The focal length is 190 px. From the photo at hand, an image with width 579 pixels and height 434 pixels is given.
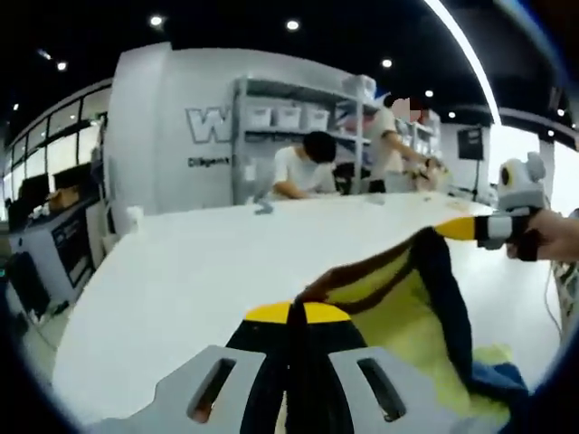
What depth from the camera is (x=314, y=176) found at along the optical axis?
127.6 cm

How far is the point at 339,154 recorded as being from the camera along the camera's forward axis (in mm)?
2859

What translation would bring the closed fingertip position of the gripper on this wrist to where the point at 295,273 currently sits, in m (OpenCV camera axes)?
(0.006, 0.058, 0.240)

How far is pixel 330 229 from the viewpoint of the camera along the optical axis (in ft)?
1.940

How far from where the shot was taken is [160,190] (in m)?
1.890

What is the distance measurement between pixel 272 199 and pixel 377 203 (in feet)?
2.221

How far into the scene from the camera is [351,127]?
272.8 cm

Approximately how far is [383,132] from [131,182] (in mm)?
2526

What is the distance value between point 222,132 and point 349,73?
8.192 feet

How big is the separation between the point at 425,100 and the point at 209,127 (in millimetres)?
4856

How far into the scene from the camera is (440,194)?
142.3cm

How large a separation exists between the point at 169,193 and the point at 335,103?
260.0 cm

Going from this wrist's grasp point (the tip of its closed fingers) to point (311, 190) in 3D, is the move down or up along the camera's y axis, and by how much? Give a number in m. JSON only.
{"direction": "up", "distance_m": 0.234}

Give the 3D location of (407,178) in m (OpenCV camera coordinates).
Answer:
(0.938, -0.320, 1.365)

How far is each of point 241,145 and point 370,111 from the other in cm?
203.9

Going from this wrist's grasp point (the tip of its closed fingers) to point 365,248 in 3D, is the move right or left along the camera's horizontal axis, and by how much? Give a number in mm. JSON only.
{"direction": "right", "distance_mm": 187}

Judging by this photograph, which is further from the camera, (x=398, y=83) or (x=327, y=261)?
(x=398, y=83)

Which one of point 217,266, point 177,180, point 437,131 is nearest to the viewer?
point 217,266

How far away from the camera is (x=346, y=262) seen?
0.403 m

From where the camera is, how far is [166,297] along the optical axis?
25.9 cm

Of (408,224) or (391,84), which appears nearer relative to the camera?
(408,224)

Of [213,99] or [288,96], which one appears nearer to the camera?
[213,99]

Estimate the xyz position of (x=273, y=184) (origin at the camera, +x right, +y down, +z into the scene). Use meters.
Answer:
(-0.126, -0.208, 1.216)

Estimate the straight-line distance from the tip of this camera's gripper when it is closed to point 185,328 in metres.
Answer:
0.203

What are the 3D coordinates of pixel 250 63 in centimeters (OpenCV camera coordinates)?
(-59.3, -210.4, 196.7)

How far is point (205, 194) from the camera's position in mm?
2266

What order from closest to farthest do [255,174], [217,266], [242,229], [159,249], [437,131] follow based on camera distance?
[217,266]
[159,249]
[242,229]
[255,174]
[437,131]
